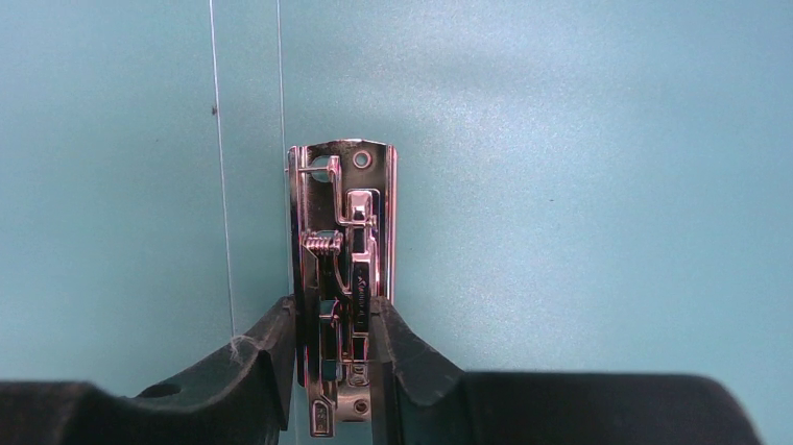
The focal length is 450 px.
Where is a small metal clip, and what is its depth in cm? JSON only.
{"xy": [340, 171], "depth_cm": 13.2}
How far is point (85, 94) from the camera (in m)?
0.14
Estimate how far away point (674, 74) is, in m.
0.14
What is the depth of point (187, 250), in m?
0.15
